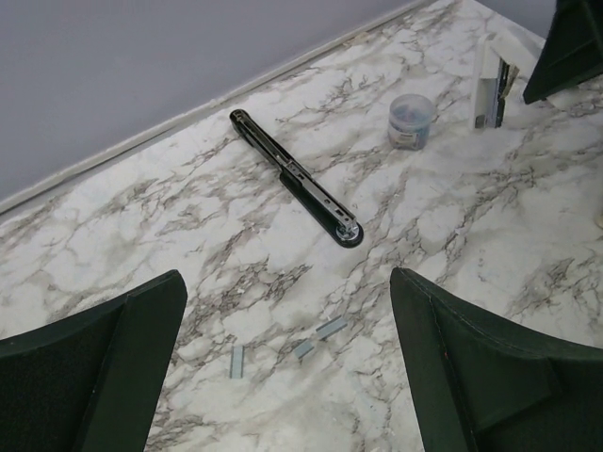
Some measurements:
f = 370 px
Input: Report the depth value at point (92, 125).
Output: 56.4 centimeters from the camera.
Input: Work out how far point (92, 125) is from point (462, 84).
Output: 58.4 centimeters or so.
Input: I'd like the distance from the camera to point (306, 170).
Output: It's about 53.3 centimeters away.
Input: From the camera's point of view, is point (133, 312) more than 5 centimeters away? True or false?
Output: True.
